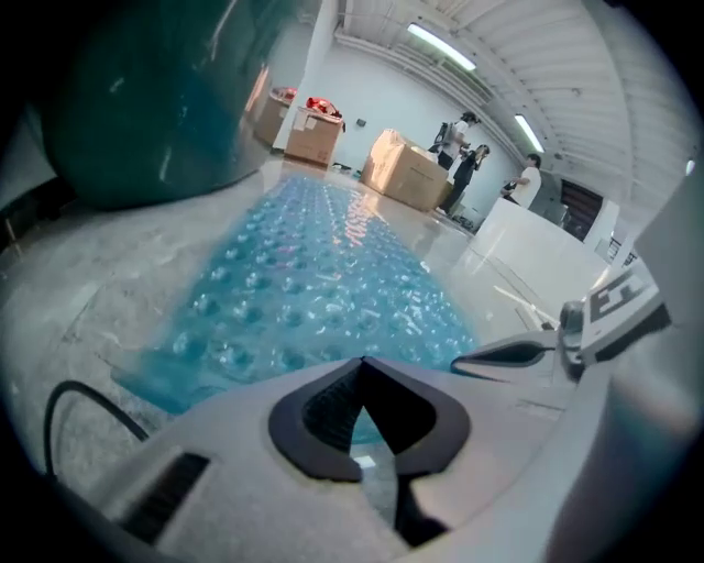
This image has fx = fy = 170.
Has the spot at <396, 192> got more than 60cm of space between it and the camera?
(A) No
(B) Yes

(B)

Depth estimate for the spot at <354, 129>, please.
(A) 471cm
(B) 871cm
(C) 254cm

(C)

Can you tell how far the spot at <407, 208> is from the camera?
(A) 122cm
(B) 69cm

(A)

